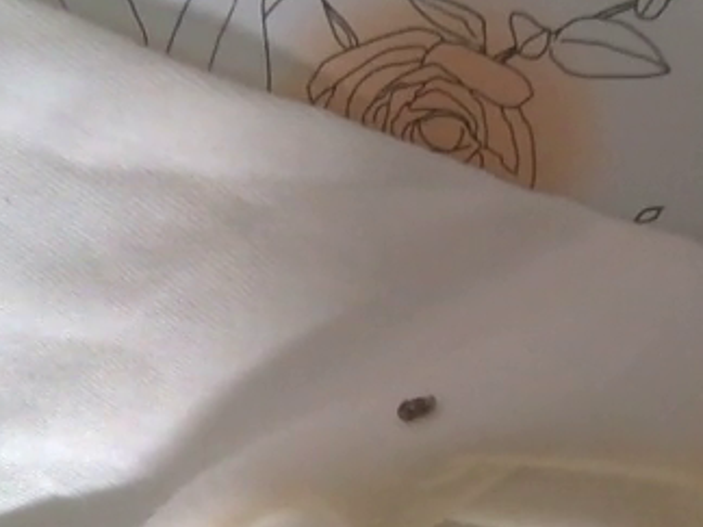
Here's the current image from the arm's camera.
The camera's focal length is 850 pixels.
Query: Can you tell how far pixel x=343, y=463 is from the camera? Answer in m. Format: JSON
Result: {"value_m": 0.093}
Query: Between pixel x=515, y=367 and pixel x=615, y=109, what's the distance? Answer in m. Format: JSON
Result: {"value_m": 0.028}
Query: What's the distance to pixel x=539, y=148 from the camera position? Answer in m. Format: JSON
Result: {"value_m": 0.088}
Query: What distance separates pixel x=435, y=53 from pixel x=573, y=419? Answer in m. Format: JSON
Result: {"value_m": 0.041}
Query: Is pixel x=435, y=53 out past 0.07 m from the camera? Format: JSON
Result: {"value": true}
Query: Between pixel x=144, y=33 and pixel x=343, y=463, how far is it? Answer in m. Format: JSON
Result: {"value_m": 0.052}
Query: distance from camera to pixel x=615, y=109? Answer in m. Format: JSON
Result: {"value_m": 0.084}
